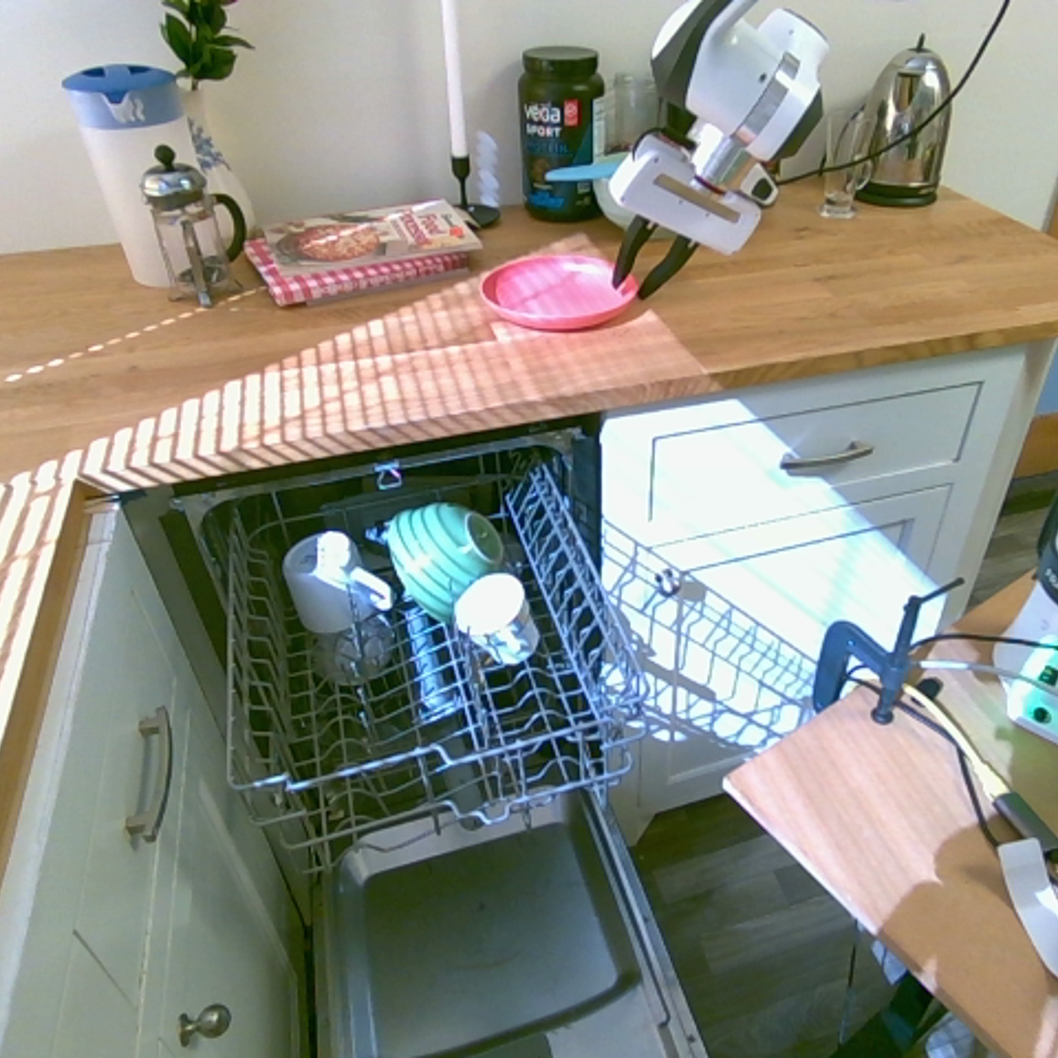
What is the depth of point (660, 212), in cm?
100.8
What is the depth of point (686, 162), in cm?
97.5
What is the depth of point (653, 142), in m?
0.95
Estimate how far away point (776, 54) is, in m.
0.84
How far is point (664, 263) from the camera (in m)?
1.09
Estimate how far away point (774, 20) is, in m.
0.90
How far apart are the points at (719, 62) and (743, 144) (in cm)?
8.6
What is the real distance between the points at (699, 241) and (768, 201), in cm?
9.2
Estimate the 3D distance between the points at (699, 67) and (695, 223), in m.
0.22
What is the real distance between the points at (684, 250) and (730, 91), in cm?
24.3
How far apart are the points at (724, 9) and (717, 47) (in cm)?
4.0
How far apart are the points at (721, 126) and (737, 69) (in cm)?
5.7
